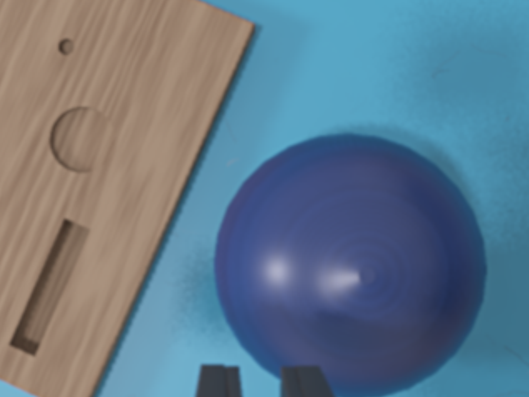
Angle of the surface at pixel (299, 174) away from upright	40 deg
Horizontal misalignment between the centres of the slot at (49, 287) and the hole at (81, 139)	4.5 cm
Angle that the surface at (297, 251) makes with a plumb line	66 deg
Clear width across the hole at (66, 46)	0.5 cm
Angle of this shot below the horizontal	88 deg
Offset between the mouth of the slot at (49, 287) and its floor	0.8 cm
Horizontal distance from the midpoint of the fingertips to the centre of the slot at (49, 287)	6.2 cm
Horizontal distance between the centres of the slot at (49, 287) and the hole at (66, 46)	7.1 cm
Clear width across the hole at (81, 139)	2.0 cm
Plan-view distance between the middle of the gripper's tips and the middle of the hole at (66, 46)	10.1 cm
